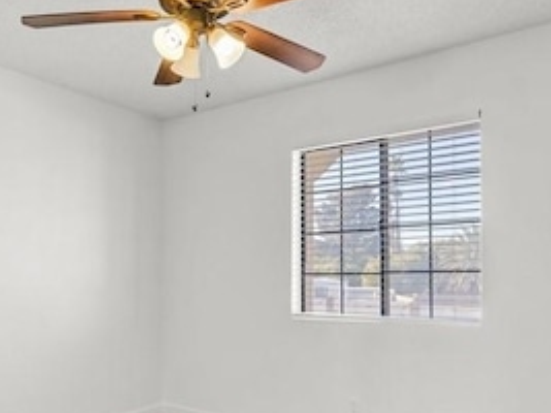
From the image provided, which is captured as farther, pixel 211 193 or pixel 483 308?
pixel 211 193

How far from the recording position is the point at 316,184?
4084 mm

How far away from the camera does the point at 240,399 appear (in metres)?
4.08

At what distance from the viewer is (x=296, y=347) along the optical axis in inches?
152

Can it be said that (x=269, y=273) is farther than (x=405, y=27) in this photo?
Yes

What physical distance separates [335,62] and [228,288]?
1749 mm

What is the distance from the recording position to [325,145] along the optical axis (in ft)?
13.0

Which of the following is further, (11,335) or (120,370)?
(120,370)

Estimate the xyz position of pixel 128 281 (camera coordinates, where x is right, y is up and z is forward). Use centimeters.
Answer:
(-115, -60, 435)

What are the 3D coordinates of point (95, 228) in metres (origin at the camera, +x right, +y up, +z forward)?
(-1.33, -0.17, 4.14)

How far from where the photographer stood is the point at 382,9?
2965mm

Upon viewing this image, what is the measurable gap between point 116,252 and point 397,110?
2.25 meters

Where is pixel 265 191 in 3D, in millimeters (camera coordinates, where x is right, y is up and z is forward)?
(-86, 93, 4174)

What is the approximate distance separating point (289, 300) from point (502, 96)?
1804mm

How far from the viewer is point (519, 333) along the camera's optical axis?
307cm

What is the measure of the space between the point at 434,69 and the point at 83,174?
2429 mm

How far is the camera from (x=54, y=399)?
145 inches

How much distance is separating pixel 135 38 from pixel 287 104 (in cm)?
126

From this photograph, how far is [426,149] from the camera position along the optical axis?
3.64 metres

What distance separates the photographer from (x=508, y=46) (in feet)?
10.8

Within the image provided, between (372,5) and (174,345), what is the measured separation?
9.49 feet
